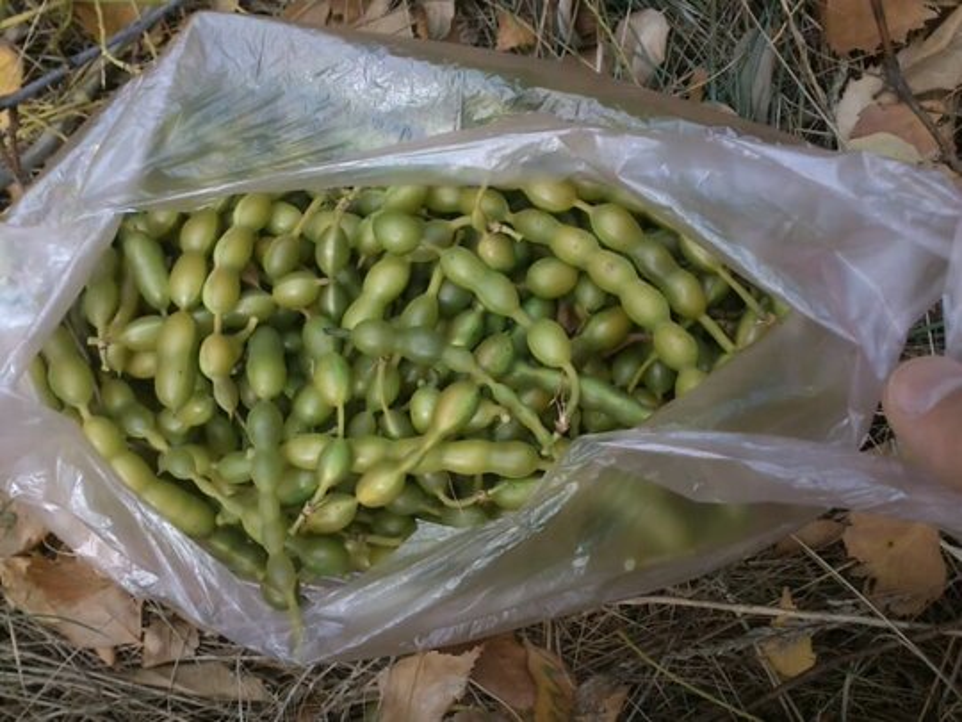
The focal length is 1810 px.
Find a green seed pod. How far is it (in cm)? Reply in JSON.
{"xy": [177, 361], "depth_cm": 39.8}
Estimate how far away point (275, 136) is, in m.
0.423
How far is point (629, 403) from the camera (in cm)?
39.5
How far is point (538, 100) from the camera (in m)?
0.418
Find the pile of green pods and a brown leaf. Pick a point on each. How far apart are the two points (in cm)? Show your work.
Pile of green pods: at (380, 357), depth ≈ 39.5 cm
Brown leaf: at (203, 681), depth ≈ 45.7 cm
Gap in the image plane ≈ 9.5 cm
Depth gap = 45.7 − 39.5 = 6.2 cm
Straight-line distance = √(gap in the image plane² + depth gap²) = √(9.5² + 6.2²) = 11.3 cm
